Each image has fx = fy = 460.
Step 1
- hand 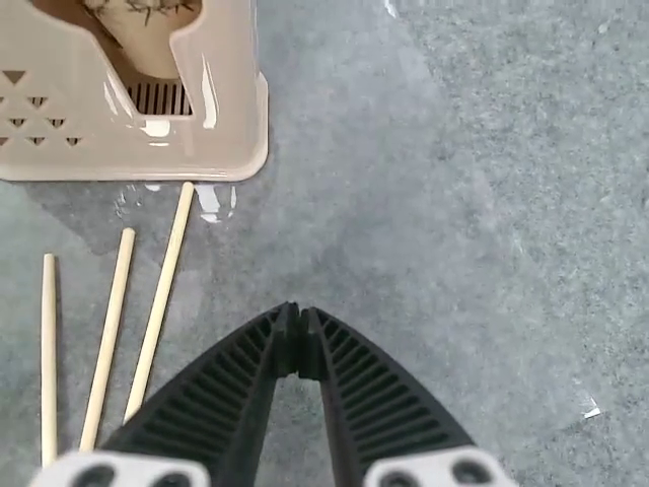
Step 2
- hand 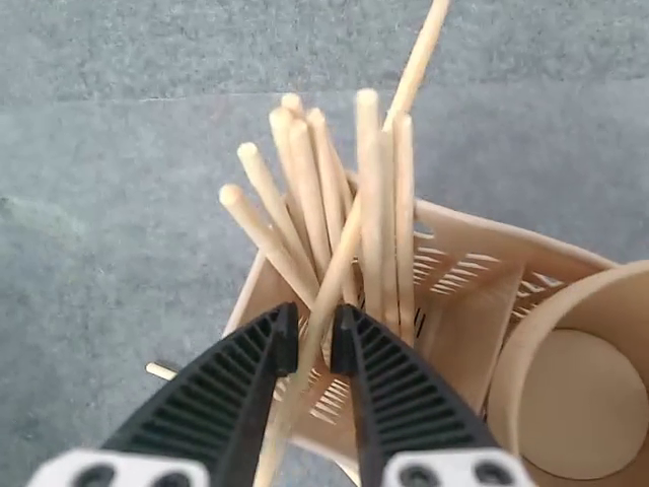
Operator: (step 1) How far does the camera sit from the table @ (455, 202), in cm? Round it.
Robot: The picture puts the table @ (455, 202) at a depth of 25 cm.
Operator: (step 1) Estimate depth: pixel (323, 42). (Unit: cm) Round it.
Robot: The camera is separated from pixel (323, 42) by 28 cm.
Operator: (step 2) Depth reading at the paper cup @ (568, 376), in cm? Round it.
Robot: The distance between the lens and the paper cup @ (568, 376) is 16 cm.
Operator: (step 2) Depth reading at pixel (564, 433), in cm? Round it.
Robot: Looking through the camera, pixel (564, 433) is about 16 cm away.
